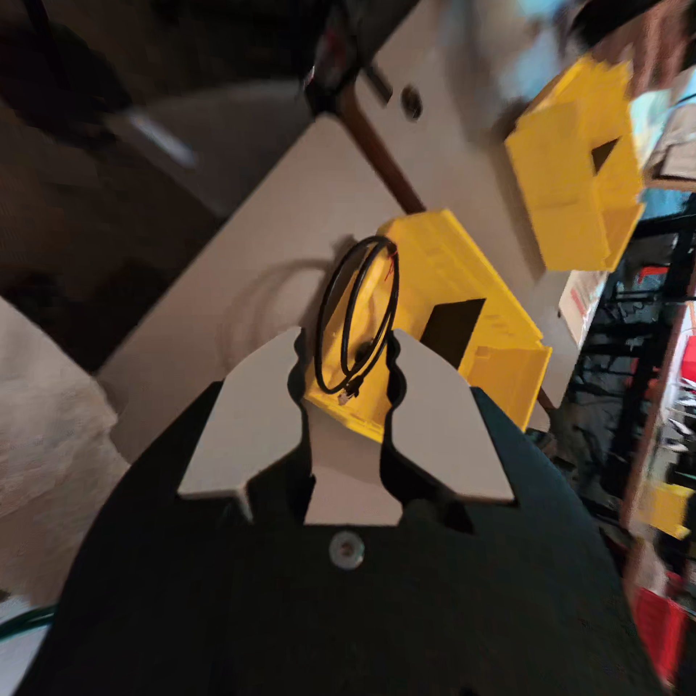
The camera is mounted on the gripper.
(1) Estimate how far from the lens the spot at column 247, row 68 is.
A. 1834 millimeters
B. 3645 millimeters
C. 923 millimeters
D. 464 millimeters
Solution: C
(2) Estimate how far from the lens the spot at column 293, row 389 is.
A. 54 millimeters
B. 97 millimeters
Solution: B
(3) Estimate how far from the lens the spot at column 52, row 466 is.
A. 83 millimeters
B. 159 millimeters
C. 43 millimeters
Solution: B
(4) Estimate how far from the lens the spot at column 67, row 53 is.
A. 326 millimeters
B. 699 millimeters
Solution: B
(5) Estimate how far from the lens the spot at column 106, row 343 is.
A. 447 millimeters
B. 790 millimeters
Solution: B
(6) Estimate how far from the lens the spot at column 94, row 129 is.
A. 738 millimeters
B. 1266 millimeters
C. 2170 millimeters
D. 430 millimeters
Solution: A
